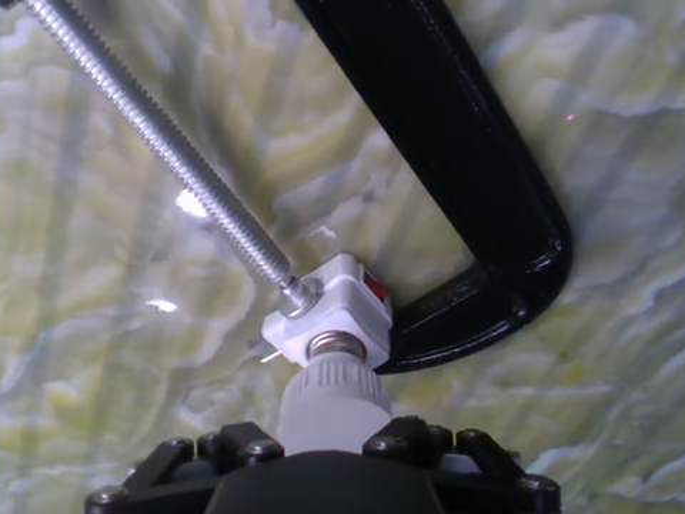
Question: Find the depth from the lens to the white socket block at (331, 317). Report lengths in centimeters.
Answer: Around 28.8 centimetres

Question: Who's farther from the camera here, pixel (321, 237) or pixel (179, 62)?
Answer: Pixel (321, 237)

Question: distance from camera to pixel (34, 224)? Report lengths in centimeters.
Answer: Around 31.2 centimetres

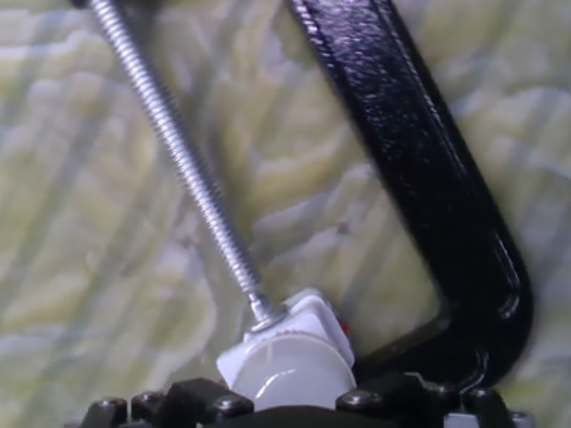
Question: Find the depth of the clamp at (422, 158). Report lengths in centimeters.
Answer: Around 31.9 centimetres

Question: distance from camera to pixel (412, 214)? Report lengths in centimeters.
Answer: Around 32.3 centimetres

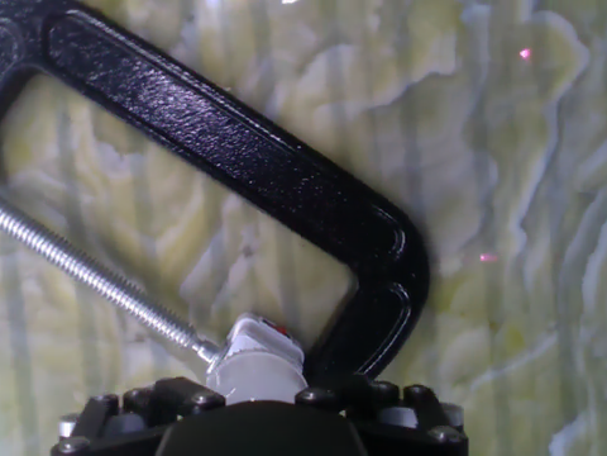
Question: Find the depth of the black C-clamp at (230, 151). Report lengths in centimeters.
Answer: Around 31.9 centimetres

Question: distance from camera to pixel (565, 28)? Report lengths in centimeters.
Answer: Around 34.1 centimetres

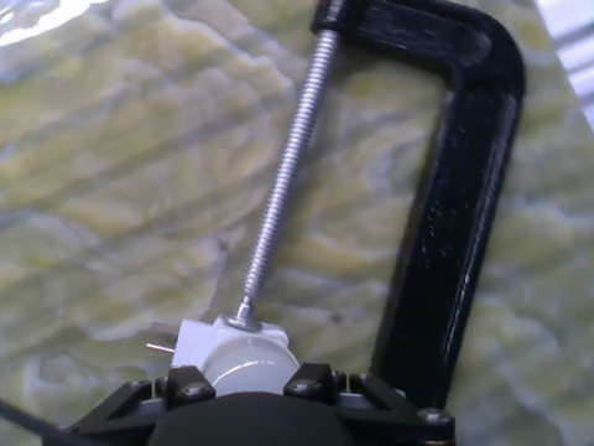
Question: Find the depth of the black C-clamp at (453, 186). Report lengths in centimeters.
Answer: Around 33.4 centimetres

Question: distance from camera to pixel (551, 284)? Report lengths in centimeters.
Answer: Around 34.9 centimetres

